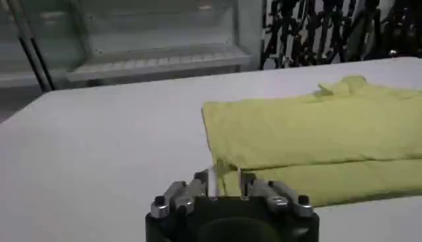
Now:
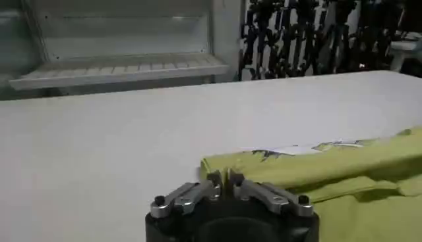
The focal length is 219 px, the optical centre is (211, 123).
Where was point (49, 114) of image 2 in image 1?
[103, 98]
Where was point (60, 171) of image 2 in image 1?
[118, 137]
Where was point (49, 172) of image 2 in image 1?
[111, 138]
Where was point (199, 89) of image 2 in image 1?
[221, 78]
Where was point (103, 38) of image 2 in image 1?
[137, 33]
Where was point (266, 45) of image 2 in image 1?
[289, 35]
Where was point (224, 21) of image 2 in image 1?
[248, 13]
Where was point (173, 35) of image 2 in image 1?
[200, 28]
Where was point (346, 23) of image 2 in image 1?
[378, 7]
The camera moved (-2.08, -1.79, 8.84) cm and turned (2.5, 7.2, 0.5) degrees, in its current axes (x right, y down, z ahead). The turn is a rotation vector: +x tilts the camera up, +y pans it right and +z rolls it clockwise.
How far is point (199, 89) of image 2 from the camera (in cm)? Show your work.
Same point in image 1: (221, 78)
Lens distortion: small
With the camera's turn undone = (221, 78) rotated by (-2.5, -7.2, -0.5) degrees = (193, 88)
Parallax in x = 193 - 199 = -6 px, too small to triangulate
Estimated depth: about 55.3 cm
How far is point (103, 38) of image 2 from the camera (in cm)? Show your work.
Same point in image 1: (137, 33)
Lens distortion: small
With the camera's turn undone = (137, 33) rotated by (-2.5, -7.2, -0.5) degrees = (106, 40)
Parallax in x = 106 - 103 = 3 px, too small to triangulate
Estimated depth: about 116.3 cm
